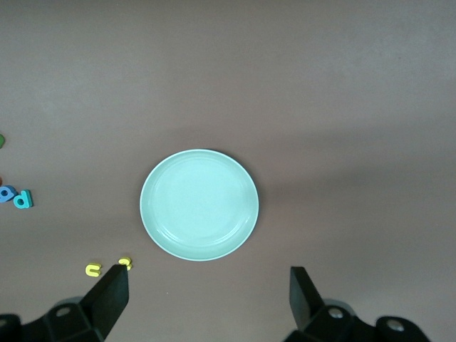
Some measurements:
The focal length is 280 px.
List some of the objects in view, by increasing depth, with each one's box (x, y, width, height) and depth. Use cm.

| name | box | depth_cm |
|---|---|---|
| teal letter d | [14, 190, 19, 19] | 46.5 |
| blue letter a | [0, 185, 17, 18] | 46.9 |
| turquoise plate | [140, 150, 119, 111] | 48.2 |

